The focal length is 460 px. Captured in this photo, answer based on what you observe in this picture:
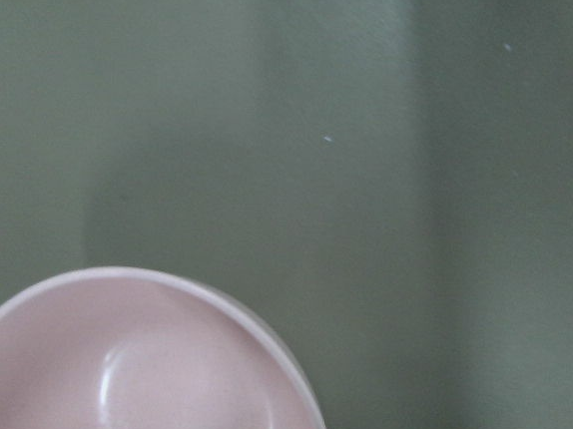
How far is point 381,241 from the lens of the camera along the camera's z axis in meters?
0.220

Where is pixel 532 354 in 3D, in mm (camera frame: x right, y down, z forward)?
(112, 64, 210)

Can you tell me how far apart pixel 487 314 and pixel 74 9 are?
259 millimetres

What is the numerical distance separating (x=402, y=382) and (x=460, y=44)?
16.0 centimetres

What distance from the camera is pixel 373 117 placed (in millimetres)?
217

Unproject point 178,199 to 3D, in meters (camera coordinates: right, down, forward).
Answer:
(-0.056, -0.008, 0.240)

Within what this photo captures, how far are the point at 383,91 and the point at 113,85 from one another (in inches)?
5.50

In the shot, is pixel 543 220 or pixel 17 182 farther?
pixel 17 182

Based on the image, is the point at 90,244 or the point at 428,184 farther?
the point at 90,244

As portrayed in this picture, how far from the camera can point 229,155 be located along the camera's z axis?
0.763 feet

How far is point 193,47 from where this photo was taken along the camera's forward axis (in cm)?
23.3

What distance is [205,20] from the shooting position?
231 millimetres

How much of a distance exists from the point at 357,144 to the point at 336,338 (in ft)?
0.314

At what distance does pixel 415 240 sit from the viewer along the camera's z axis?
8.54 inches

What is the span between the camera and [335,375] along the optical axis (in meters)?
0.229

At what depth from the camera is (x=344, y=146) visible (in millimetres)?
221

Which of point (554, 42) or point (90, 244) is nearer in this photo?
point (554, 42)

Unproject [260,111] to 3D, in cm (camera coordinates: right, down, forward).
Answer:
(-1.3, -5.1, 22.8)

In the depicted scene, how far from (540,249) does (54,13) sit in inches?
10.69

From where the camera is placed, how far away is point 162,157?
9.46 inches

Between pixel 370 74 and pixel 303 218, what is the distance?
0.075m
